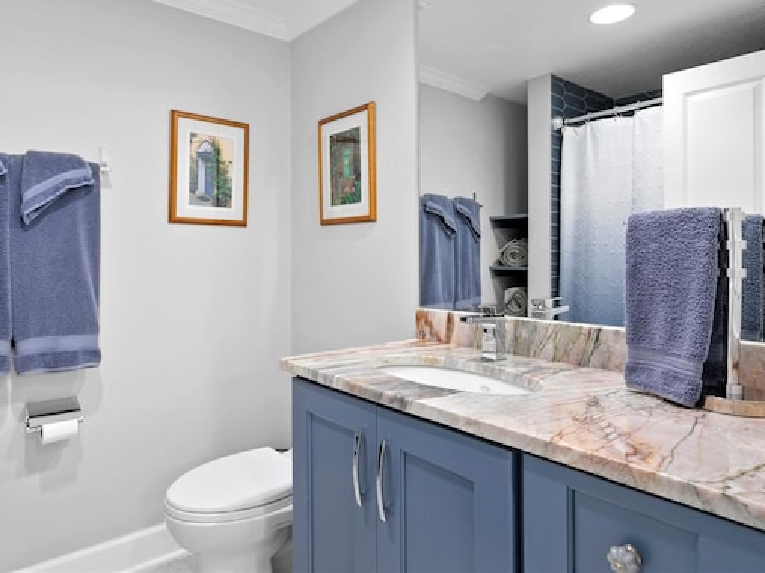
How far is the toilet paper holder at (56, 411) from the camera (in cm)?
190.2
